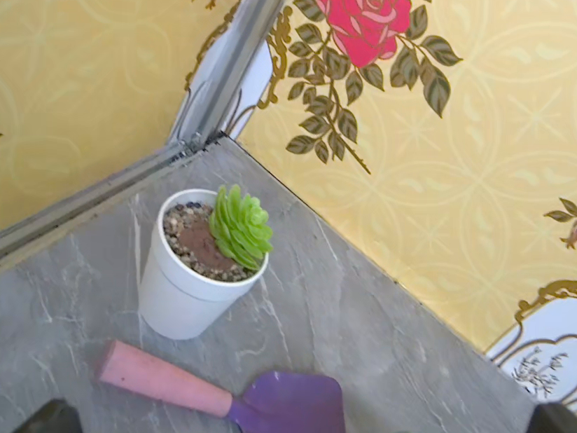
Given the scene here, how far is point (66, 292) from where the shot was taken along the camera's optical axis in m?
0.380

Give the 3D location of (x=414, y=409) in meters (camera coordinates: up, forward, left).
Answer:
(-0.177, 0.489, -0.127)

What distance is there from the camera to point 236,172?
1.951 feet

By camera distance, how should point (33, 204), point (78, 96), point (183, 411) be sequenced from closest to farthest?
1. point (183, 411)
2. point (78, 96)
3. point (33, 204)

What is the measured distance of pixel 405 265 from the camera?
0.632 metres

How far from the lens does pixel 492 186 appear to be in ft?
1.797

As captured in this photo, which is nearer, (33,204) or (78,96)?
(78,96)

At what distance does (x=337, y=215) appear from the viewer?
2.115ft

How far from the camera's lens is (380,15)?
20.39 inches

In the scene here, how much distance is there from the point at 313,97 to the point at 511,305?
349 mm

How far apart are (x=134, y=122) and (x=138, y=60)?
0.283ft

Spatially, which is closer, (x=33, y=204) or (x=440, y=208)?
(x=33, y=204)

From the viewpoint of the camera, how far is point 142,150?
575 mm

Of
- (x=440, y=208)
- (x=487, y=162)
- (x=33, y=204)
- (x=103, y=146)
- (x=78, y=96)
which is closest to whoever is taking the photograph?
(x=78, y=96)

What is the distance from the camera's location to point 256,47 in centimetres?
58.4

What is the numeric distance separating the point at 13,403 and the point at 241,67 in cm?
41.7

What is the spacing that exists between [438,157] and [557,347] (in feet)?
0.877

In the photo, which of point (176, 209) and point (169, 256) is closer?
point (169, 256)

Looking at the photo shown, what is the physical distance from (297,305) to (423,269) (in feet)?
0.689

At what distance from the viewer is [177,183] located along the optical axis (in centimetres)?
52.5

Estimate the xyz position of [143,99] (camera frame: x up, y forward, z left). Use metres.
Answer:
(0.118, 0.492, 0.154)

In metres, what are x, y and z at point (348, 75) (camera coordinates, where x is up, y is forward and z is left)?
(0.164, 0.561, -0.074)

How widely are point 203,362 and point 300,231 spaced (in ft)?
0.732
